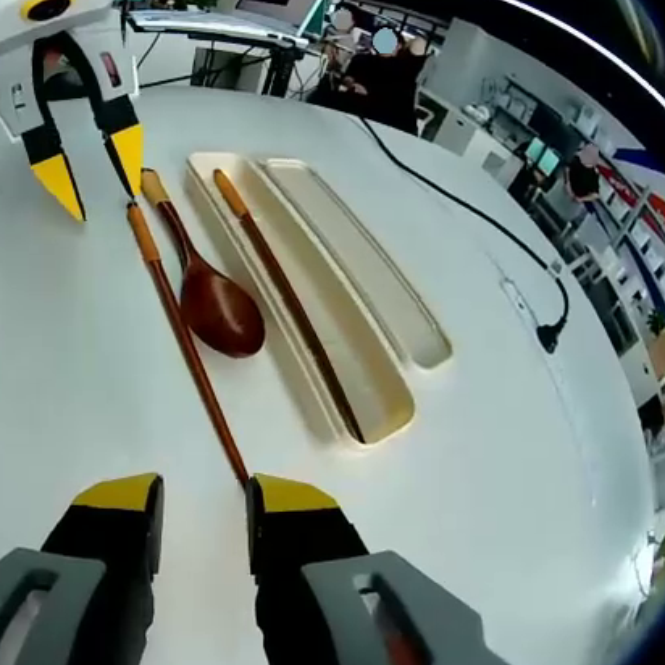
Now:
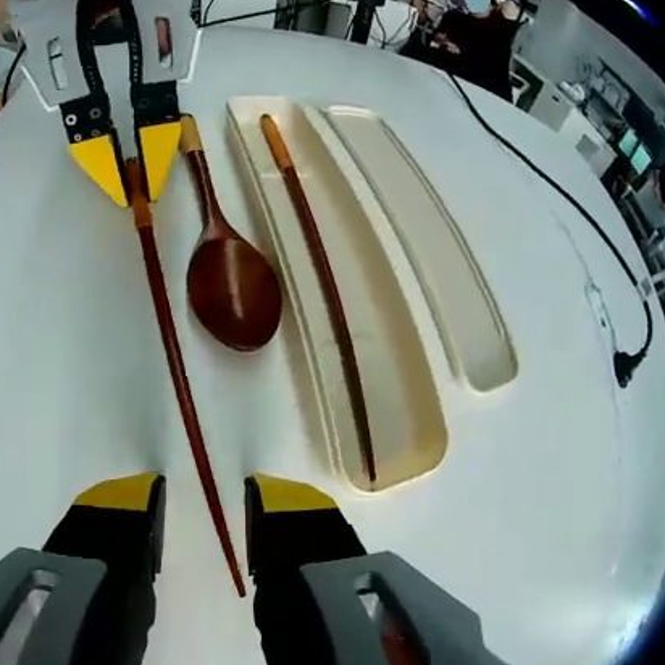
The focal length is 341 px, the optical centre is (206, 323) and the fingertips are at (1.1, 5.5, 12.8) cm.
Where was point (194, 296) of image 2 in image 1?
[189, 320]
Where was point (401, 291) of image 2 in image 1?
[356, 306]
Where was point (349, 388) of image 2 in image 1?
[326, 380]
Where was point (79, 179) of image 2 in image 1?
[43, 204]
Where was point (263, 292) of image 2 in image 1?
[250, 313]
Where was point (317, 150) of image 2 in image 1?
[264, 198]
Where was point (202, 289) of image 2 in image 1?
[196, 315]
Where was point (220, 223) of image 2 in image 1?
[198, 261]
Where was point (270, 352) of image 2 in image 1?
[259, 361]
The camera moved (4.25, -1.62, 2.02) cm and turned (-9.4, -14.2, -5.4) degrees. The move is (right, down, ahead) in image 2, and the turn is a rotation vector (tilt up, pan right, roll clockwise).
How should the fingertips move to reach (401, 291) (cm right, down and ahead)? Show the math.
In image 1: (356, 306)
Lens distortion: too large to triangulate
Depth by eye ≈ 13.7 cm
Right of the camera ≈ 8.9 cm
Down from the camera ≈ -1.5 cm
Offset = (right, down, depth) - fingertips = (8.9, -1.5, 13.7) - (1.1, 5.5, 12.8) = (7.8, -7.0, 0.9) cm
Between the fingers? no
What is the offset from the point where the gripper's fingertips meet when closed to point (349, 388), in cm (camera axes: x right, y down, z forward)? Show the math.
In image 1: (326, 380)
Lens distortion: small
With the camera's turn undone = (326, 380) rotated by (9.4, 14.2, 5.4) degrees = (425, 343)
Disparity in x = 425 - 349 = 76 px
Pixels from centre = 425 - 206 = 219 px
Depth = (focal length × move right - pixels from centre × move ahead) / disparity = (341 × 4.25 - 219 × 2.02) / 76 = (1449.25 - 442.38) / 76 = 1006.87 / 76 = 13.2 cm
Right of the camera ≈ 6.0 cm
Down from the camera ≈ 2.7 cm
Offset = (right, down, depth) - fingertips = (6.0, 2.7, 13.2) - (1.1, 5.5, 12.8) = (4.9, -2.8, 0.4) cm
Between the fingers? no
